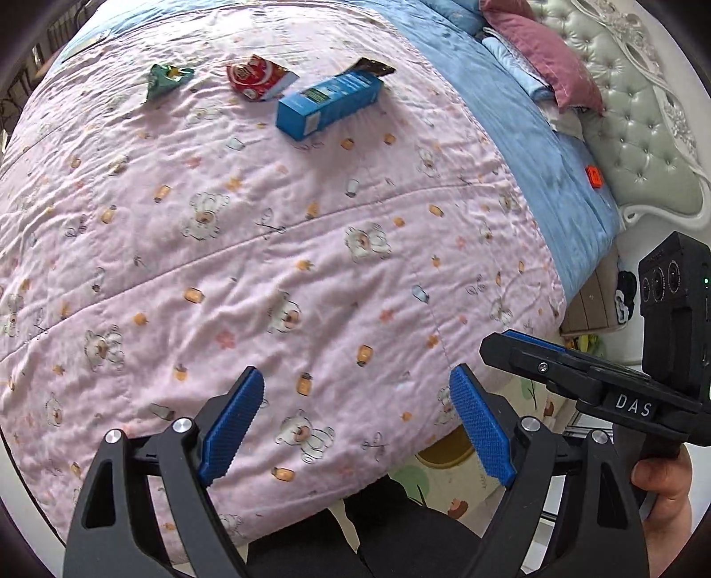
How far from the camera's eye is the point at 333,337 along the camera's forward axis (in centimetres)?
28.2

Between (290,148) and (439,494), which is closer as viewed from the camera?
(290,148)

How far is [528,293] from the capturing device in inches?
16.06

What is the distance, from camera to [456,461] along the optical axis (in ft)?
1.980

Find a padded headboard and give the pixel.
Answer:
[640, 134]

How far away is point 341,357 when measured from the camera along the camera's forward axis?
0.282 metres

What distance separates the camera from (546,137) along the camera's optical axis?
26.28 inches

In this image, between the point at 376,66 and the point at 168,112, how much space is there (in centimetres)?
32.2

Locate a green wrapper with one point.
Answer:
[167,80]

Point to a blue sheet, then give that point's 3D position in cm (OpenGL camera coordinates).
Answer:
[533,147], at (51.9, 44.0, -58.9)

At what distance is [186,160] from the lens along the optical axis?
9.84 inches

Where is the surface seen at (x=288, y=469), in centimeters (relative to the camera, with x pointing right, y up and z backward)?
(-7.0, -17.7, -23.5)

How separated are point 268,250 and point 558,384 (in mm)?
270

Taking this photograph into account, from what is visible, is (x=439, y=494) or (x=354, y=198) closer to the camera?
(x=354, y=198)

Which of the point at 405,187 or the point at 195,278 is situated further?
the point at 405,187

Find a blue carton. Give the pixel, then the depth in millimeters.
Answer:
(327, 106), 283 millimeters

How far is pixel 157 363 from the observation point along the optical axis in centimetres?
20.9

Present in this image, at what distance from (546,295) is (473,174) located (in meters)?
0.264

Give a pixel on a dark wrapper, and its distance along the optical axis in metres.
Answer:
(373, 68), 0.318 metres

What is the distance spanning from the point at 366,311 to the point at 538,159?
27.71 inches

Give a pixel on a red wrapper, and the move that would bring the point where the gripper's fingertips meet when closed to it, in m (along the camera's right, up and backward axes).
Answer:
(258, 80), offset (-0.141, 0.346, -0.152)

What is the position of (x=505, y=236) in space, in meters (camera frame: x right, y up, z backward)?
(0.250, 0.102, -0.406)

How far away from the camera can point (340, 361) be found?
0.919 ft
